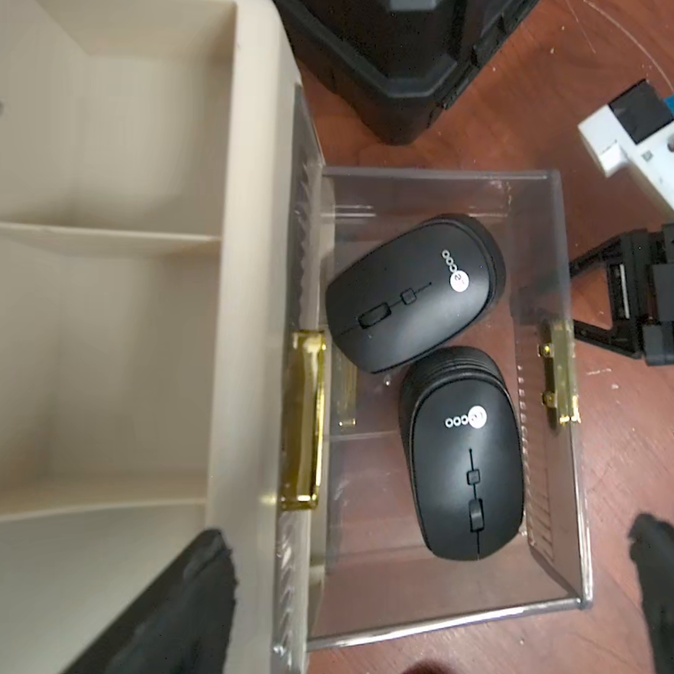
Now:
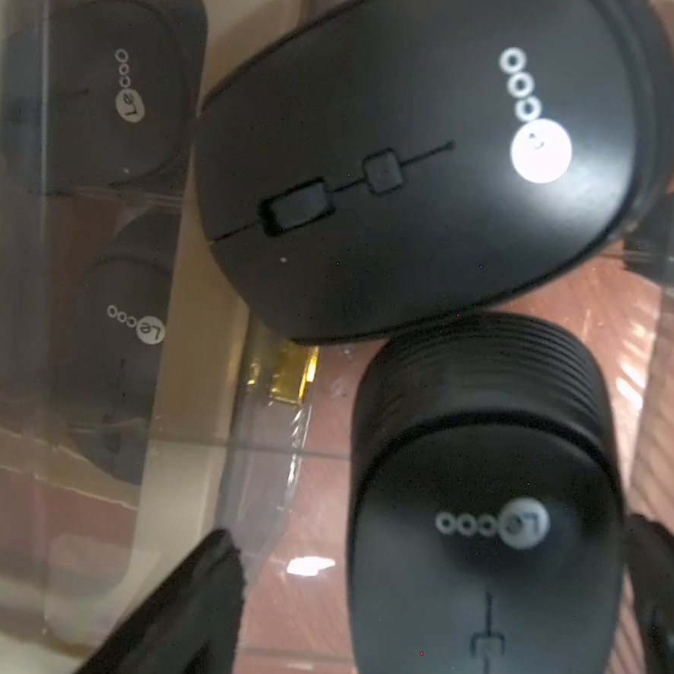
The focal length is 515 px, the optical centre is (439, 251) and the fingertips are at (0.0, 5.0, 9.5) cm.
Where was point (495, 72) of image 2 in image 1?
[440, 258]
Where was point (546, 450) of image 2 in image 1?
[481, 387]
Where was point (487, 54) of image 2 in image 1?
[437, 253]
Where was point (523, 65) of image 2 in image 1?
[449, 255]
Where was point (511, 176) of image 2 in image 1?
[451, 291]
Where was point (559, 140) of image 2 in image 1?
[464, 277]
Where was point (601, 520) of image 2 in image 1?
[505, 410]
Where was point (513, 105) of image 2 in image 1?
[448, 267]
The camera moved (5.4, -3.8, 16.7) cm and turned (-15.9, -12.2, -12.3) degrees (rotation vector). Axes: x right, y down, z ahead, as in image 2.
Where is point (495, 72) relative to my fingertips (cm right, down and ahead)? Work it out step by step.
In image 1: (440, 258)
Lens distortion: small
With the camera's turn undone = (440, 258) rotated by (15.9, 12.2, 12.3) degrees = (568, 123)
Parallax in x = 568 - 495 = 73 px
Pixels from centre = 568 - 439 = 129 px
Depth = (focal length * move right - pixels from centre * move ahead) / parallax = (515 * 5.4 - 129 * 16.7) / 73 = (2781 - 2154.3) / 73 = 626.7 / 73 = 8.6 cm
Right of the camera ~ 0.9 cm
Down from the camera ~ -2.8 cm
Offset = (right, down, depth) - fingertips = (0.9, -2.8, 8.6) - (0.0, 5.0, 9.5) = (0.9, -7.8, -0.9) cm
Between the fingers? no
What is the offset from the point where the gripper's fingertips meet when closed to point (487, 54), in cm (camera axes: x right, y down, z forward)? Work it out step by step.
In image 1: (437, 253)
Lens distortion: small
With the camera's turn undone = (437, 253) rotated by (15.9, 12.2, 12.3) degrees = (566, 117)
Parallax in x = 566 - 487 = 79 px
Pixels from centre = 566 - 439 = 127 px
Depth = (focal length * move right - pixels from centre * move ahead) / parallax = (515 * 5.4 - 127 * 16.7) / 79 = (2781 - 2120.9) / 79 = 660.1 / 79 = 8.4 cm
Right of the camera ~ 0.8 cm
Down from the camera ~ -3.0 cm
Offset = (right, down, depth) - fingertips = (0.8, -3.0, 8.4) - (0.0, 5.0, 9.5) = (0.8, -8.0, -1.1) cm
Between the fingers? no
